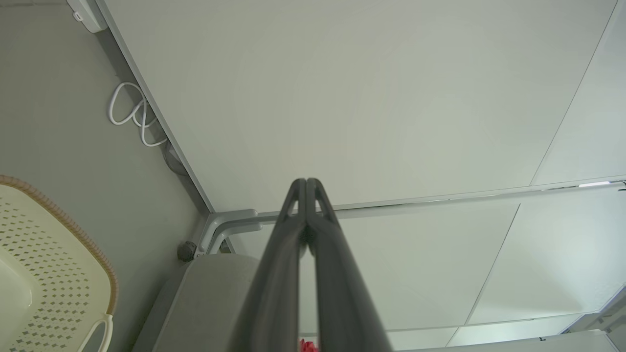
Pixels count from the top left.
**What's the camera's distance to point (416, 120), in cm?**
70.2 centimeters

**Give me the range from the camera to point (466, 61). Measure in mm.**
606 millimeters

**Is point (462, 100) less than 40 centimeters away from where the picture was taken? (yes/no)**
No

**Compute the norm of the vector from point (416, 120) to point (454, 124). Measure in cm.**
11.9 centimeters

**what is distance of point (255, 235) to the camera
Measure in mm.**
1031 millimeters

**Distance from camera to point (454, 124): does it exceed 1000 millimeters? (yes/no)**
No

